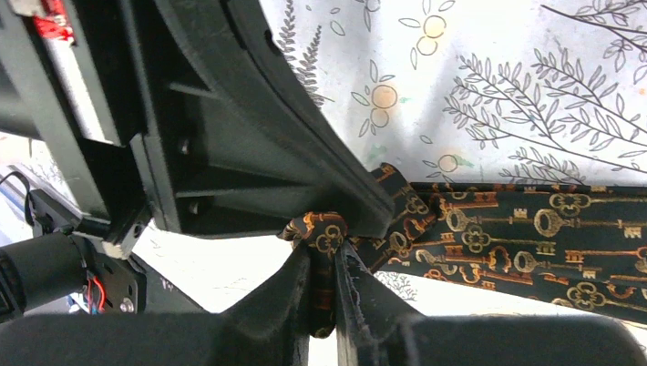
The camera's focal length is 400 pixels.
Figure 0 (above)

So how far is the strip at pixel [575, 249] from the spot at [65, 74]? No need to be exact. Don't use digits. One hundred sixty-nine millimetres.
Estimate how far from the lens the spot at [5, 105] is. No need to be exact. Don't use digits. One hundred eleven millimetres.
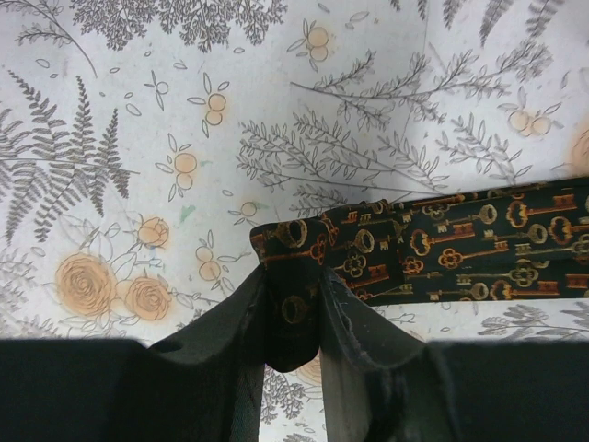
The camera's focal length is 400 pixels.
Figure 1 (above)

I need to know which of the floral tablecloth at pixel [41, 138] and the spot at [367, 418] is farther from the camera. The floral tablecloth at pixel [41, 138].
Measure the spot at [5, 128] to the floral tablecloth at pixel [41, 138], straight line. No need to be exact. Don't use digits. Twenty-four millimetres.
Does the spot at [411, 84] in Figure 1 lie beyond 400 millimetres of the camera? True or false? False.
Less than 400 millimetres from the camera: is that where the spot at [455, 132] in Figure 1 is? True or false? True.
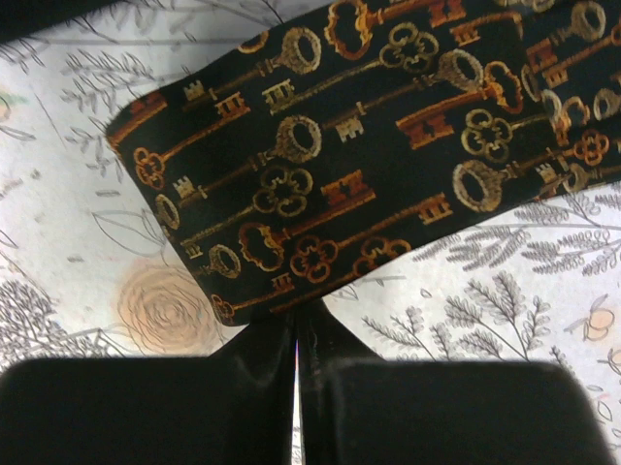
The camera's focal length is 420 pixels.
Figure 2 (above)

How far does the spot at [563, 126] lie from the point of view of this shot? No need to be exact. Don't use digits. One hundred twenty-eight millimetres.
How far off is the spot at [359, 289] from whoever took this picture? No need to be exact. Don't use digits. One hundred fifty-four millimetres.
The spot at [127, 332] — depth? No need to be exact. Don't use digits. One hundred fifty-seven millimetres.
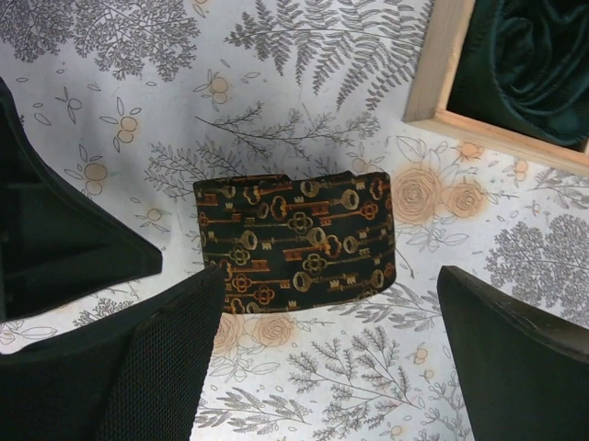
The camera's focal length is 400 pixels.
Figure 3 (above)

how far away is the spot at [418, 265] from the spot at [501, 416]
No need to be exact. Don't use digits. Two hundred nine millimetres.
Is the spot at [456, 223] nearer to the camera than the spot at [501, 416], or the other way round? The spot at [501, 416].
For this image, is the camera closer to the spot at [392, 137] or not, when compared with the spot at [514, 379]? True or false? False.
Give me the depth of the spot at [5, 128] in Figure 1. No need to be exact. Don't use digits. Two hundred thirty-two millimetres.
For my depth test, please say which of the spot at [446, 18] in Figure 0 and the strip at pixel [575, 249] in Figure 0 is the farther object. The spot at [446, 18] in Figure 0.
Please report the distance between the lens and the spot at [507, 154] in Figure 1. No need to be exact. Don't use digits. One hundred ninety-two millimetres.
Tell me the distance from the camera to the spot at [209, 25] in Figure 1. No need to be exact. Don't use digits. Two hundred six millimetres.
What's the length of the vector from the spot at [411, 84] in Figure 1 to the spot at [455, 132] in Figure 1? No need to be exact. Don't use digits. Thirty-two millimetres.
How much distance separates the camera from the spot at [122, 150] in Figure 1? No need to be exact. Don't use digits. Two hundred twenty-three millimetres.
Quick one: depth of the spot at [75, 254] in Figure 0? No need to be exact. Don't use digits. Three hundred sixty-nine millimetres.
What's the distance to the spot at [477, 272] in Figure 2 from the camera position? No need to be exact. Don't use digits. One hundred fifty-three millimetres.
